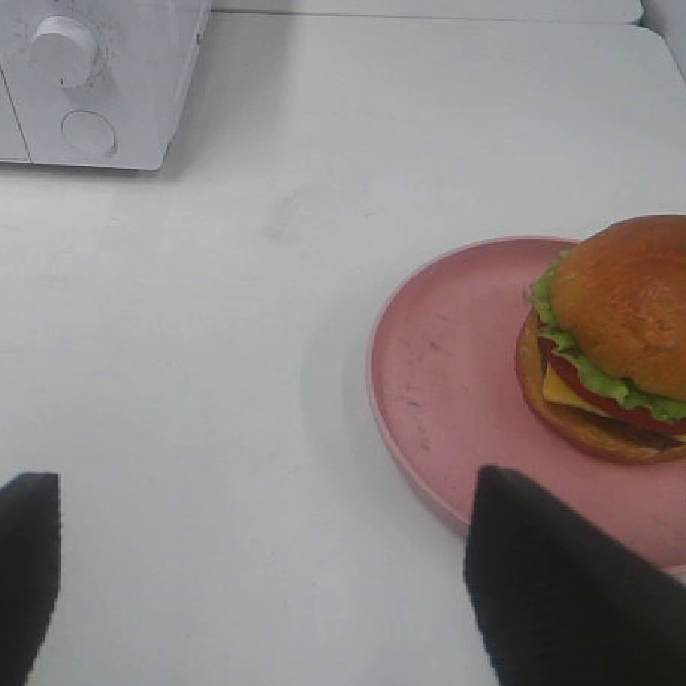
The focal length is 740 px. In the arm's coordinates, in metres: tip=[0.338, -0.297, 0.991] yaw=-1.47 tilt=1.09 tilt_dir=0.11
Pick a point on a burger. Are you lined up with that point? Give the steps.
Burger: at (640, 337)
Where the gripper would land, going straight down: below the image
Gap right in the image: about 0.165 m
Gap up in the image: about 0.156 m
Image right, in the arm's axes = (cos(yaw), sin(yaw)) = (cos(-1.47), sin(-1.47)) = (0.101, -0.995)
Image up, in the arm's axes = (-sin(yaw), cos(yaw)) = (0.995, 0.101)
Move = gap right * image right + gap up * image up = 0.165 * (0.101, -0.995) + 0.156 * (0.995, 0.101) = (0.172, -0.148) m
Goal = tip + move = (0.338, -0.297) + (0.172, -0.148) = (0.510, -0.445) m
Distance to move = sqrt(0.172^2 + (-0.148)^2) = 0.227 m
Lined up (within 0.02 m)? 0.227 >= 0.02, so no
